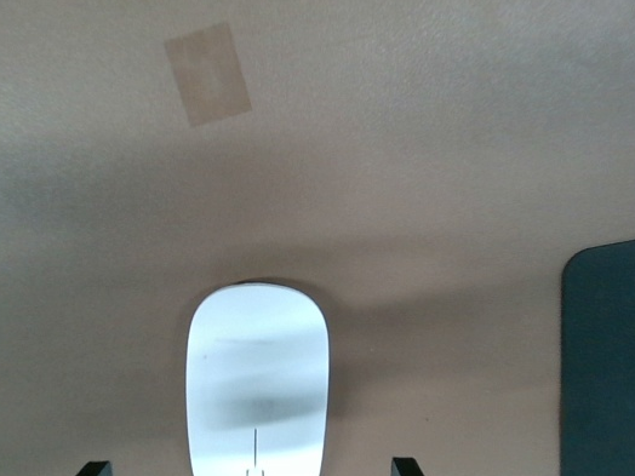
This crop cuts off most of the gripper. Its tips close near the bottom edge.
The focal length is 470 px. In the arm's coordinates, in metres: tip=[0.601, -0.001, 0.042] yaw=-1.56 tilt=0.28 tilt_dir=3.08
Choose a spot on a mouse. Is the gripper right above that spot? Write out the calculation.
Mouse: at (257, 353)
Going straight down, the gripper lands at: (260, 410)
Error right in the picture ≈ -0.001 m
Error up in the picture ≈ 0.026 m
Picture right, in the arm's axes = (cos(yaw), sin(yaw)) = (cos(-1.56), sin(-1.56)) = (0.011, -1.000)
Picture up, in the arm's axes = (-sin(yaw), cos(yaw)) = (1.000, 0.011)
Move = error right × picture right + error up × picture up = -0.001 × (0.011, -1.000) + 0.026 × (1.000, 0.011) = (0.026, 0.001) m
New position = tip + move = (0.601, -0.001) + (0.026, 0.001) = (0.627, 0.000) m
Distance to move = √(0.026² + 0.001²) = 0.026 m
Lined up (within 0.02 m)? 0.026 ≥ 0.02, so no
